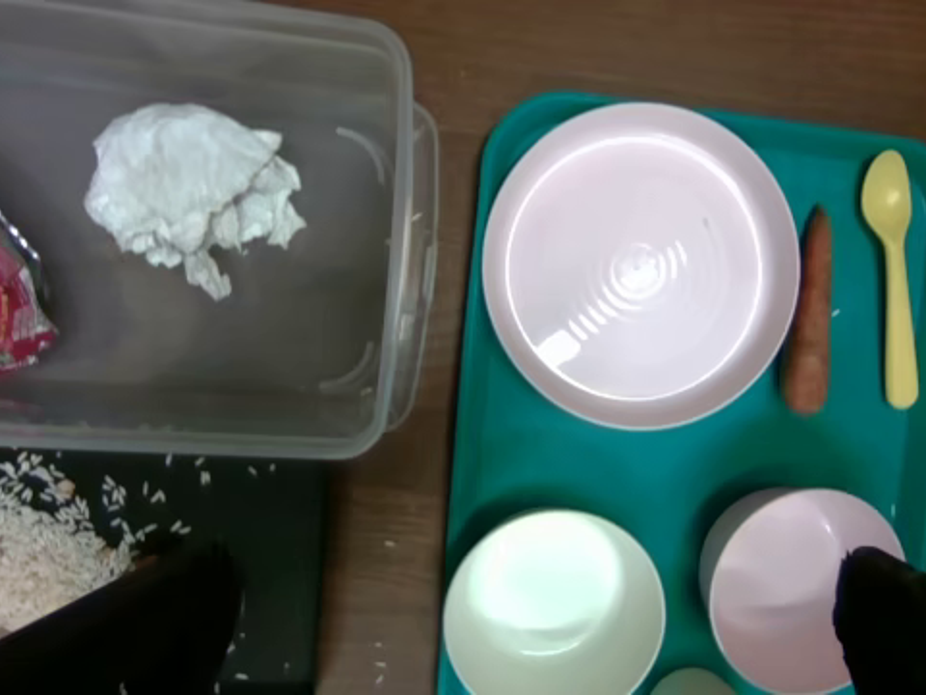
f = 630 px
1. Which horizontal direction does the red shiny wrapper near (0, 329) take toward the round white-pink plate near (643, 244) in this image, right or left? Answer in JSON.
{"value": "right"}
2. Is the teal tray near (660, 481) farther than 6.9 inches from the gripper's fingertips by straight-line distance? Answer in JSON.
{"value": true}
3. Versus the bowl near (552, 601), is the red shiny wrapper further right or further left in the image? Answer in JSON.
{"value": "left"}
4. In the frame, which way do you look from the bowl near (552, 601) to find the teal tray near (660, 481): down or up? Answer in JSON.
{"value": "up"}
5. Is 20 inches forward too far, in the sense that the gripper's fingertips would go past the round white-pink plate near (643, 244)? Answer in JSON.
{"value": true}
